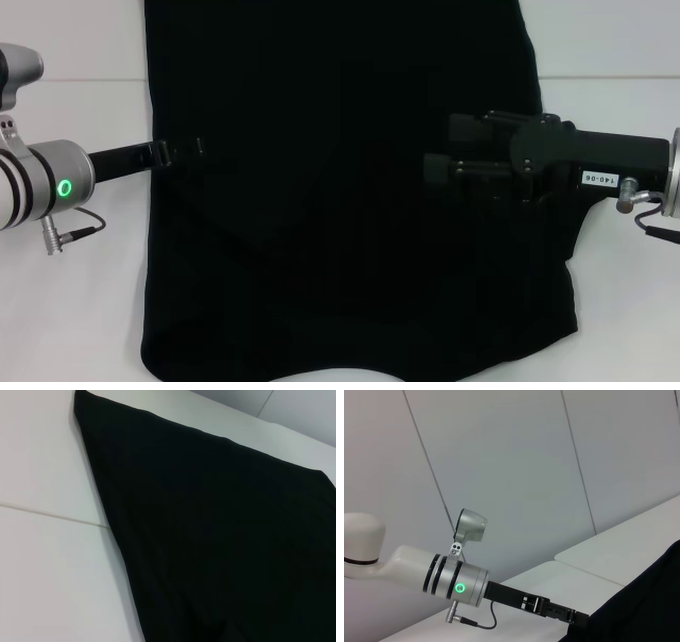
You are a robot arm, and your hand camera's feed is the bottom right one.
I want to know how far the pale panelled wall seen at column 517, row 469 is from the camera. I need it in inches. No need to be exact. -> 33
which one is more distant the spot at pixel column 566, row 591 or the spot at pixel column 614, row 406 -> spot at pixel column 614, row 406
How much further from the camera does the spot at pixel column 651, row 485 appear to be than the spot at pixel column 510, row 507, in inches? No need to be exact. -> 6
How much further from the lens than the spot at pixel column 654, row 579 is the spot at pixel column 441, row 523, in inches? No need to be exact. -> 8
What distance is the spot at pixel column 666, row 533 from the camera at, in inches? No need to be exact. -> 31
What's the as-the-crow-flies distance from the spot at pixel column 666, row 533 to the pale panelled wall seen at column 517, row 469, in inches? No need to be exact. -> 16
